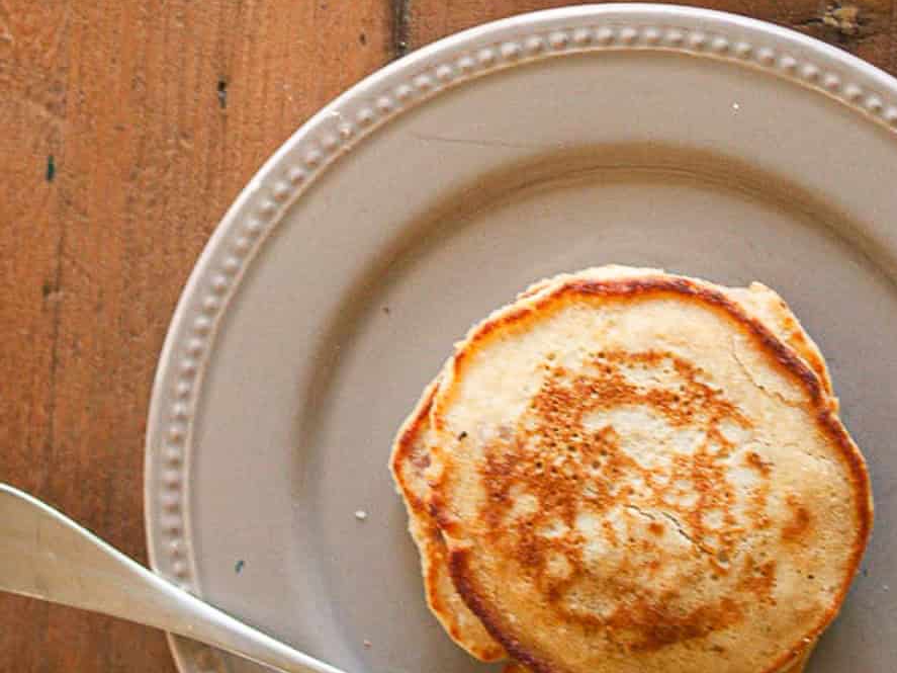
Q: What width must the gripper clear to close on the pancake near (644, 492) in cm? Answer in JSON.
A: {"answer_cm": 11.7}
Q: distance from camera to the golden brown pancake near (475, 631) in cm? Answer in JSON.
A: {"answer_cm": 65.1}
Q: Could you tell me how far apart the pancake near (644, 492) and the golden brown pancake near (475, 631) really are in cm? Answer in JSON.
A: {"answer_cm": 6.1}
